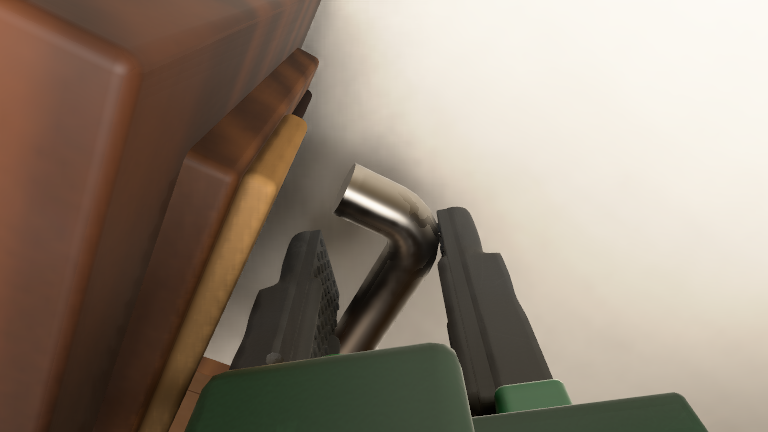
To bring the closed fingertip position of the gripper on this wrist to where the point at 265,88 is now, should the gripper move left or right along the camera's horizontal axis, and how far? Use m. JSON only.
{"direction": "left", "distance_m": 0.028}

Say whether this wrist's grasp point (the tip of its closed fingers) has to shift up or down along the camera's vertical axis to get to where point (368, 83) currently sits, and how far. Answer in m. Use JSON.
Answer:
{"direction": "up", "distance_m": 0.063}

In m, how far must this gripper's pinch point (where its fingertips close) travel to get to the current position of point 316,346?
0.046

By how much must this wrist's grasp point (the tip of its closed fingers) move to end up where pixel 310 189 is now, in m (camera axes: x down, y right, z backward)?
(-0.024, -0.032, -0.038)

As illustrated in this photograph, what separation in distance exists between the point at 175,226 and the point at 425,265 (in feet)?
0.257

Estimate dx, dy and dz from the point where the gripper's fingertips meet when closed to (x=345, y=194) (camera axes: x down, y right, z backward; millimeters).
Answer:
(-19, -11, 32)

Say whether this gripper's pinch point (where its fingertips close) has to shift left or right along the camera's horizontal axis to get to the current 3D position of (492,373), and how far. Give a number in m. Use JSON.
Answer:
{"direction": "right", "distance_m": 0.020}

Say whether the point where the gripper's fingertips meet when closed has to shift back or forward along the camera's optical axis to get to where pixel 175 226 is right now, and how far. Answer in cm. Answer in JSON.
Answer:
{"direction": "back", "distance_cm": 8.2}

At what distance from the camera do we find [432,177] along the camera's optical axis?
192 millimetres

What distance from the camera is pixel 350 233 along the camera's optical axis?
20.6 cm

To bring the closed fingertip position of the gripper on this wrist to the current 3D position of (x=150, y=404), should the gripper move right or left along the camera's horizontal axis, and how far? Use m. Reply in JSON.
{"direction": "left", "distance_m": 0.052}

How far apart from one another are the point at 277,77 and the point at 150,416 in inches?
3.36

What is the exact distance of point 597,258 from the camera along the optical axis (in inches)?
8.31

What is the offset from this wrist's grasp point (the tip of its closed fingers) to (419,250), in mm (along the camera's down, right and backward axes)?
(-3, 10, 24)

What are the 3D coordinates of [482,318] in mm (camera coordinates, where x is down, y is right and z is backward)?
(22, 21, -101)

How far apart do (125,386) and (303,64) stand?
9.8 centimetres

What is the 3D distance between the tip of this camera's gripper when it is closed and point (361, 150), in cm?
5.0

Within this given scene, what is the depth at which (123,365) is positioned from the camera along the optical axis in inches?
3.60

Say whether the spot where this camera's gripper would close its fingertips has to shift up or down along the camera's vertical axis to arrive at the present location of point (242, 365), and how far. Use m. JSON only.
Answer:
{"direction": "down", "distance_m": 0.020}

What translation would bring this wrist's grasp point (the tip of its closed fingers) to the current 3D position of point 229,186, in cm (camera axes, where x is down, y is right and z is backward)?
(-1.8, -2.5, 8.5)
